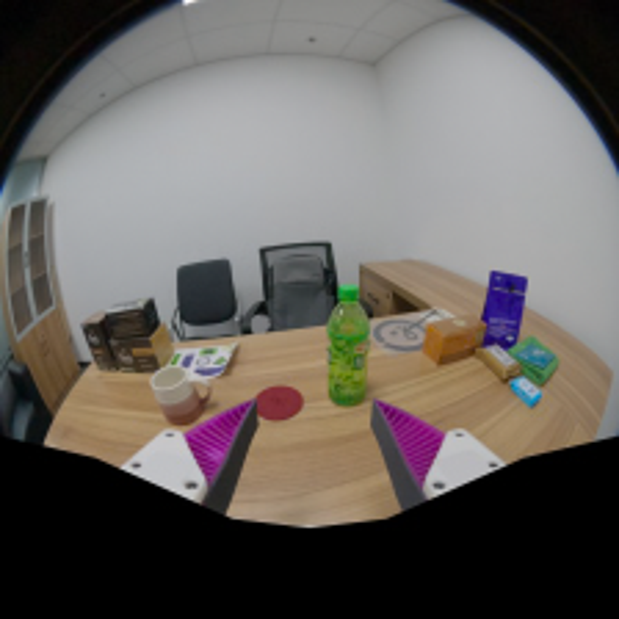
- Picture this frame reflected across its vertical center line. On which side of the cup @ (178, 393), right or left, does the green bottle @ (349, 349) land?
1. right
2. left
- 2. left
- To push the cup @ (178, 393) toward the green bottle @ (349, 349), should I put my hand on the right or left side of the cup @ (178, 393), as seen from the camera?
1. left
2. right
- 1. left
